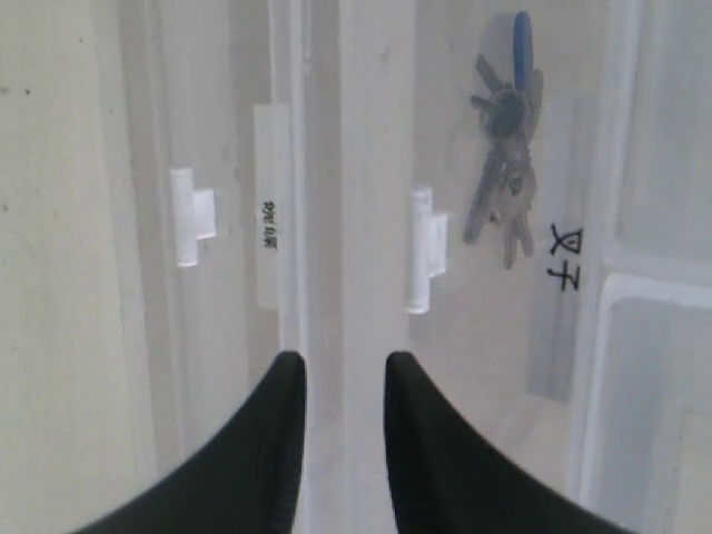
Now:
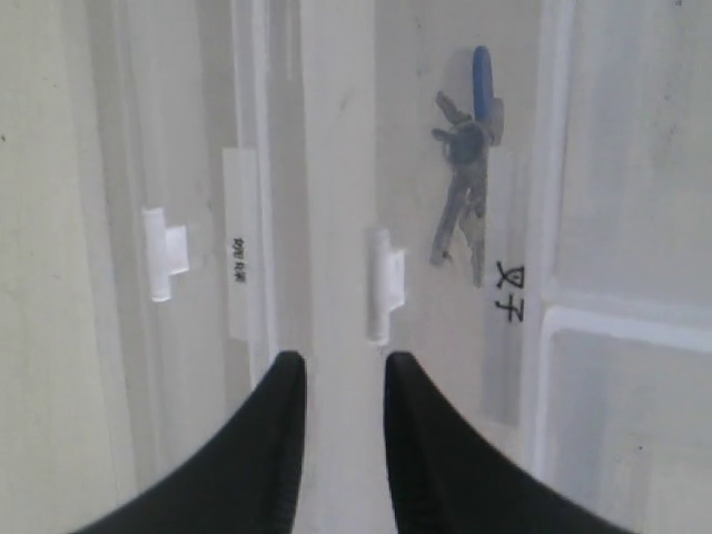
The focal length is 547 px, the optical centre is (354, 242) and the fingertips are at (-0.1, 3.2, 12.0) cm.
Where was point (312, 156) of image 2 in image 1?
[348, 117]
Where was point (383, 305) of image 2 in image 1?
[423, 272]
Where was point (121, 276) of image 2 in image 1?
[147, 239]
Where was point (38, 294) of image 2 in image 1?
[60, 256]
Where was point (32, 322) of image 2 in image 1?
[54, 285]
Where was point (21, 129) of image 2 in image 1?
[46, 86]
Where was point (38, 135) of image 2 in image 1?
[63, 90]
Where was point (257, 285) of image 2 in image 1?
[288, 252]
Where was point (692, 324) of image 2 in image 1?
out of view
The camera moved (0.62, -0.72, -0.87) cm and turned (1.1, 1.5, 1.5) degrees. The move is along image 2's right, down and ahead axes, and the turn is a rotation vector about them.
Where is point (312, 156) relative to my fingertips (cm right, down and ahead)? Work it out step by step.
In image 1: (348, 117)
Lens distortion: small
With the camera's turn undone = (348, 117) rotated by (-1.1, -1.5, -1.5) degrees = (331, 128)
Disparity in y = 128 - 156 = -28 px
Pixels from centre = 128 - 242 = -114 px
Depth = (focal length * move down - pixels from centre * move ahead) / disparity = (547 * (-0.72) - (-114) * (-0.87)) / (-28) = (-393.84 - 99.18) / (-28) = -493.02 / (-28) = 17.6 cm
Right of the camera = (x - centre x) * depth / focal length = (312 - 354) * 17.6 / 547 = -1.4 cm
Down from the camera = (y - centre y) * depth / focal length = (156 - 242) * 17.6 / 547 = -2.8 cm
From the fingertips = (right, down, depth) - fingertips = (-1.4, -2.8, 17.6) - (-0.1, 3.2, 12.0) = (-1.3, -6.0, 5.6) cm
Is that point where the fingertips would close? no
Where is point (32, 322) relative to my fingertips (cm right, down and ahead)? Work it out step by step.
In image 1: (54, 285)
Lens distortion: small, but there's too little parallax to triangulate reliably
Depth by eye: about 17.0 cm
Right of the camera = (x - centre x) * depth / focal length = (32 - 354) * 17.0 / 547 = -10.0 cm
Down from the camera = (y - centre y) * depth / focal length = (322 - 242) * 17.0 / 547 = 2.5 cm
From the fingertips = (right, down, depth) - fingertips = (-10.0, 2.5, 17.0) - (-0.1, 3.2, 12.0) = (-9.9, -0.7, 5.0) cm
Is that point where the fingertips would close? no
